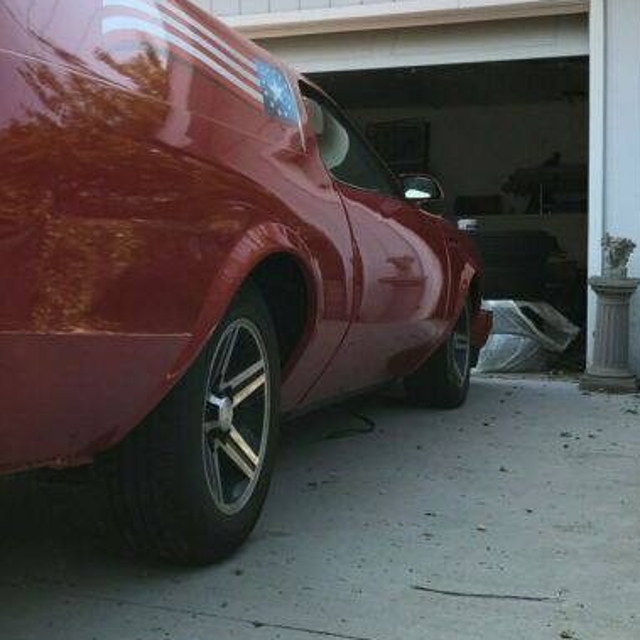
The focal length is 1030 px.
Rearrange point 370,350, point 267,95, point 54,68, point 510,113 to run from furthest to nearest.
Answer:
1. point 510,113
2. point 370,350
3. point 267,95
4. point 54,68

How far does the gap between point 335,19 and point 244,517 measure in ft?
18.9

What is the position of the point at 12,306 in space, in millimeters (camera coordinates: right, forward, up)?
(-647, 2156, 29)

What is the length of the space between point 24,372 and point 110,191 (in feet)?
1.53

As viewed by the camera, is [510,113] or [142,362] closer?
[142,362]

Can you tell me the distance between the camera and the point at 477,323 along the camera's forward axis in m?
6.43

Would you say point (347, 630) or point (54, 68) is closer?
point (54, 68)

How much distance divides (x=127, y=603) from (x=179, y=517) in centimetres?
27

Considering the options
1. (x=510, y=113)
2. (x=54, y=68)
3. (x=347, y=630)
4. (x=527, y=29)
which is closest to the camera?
(x=54, y=68)

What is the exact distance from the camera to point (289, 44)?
8.59 metres

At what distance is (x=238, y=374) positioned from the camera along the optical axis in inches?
126

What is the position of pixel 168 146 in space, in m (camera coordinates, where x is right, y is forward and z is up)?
(-0.39, 2.60, 0.44)

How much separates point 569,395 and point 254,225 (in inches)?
168

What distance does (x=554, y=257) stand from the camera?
11939 millimetres

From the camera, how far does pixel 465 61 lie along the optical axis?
8.02 m

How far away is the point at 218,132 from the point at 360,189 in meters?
1.43

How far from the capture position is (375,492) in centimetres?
421

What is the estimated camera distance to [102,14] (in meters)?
2.52

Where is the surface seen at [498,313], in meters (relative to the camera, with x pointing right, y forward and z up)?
(1.46, 8.43, 0.06)

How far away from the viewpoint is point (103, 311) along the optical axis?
2.42 meters

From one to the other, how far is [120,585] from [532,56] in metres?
5.97

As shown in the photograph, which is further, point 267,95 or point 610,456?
point 610,456

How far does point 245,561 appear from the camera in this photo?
3290mm
